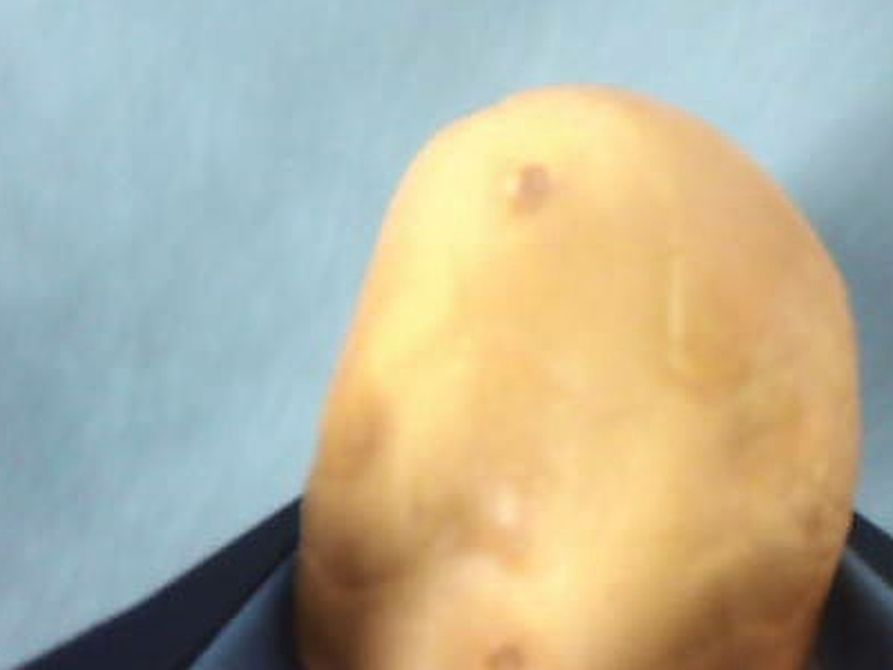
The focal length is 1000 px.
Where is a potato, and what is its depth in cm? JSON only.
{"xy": [577, 505], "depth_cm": 8.0}
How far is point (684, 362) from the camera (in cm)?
8.5
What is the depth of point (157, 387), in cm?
28.1
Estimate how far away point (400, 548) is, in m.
0.084
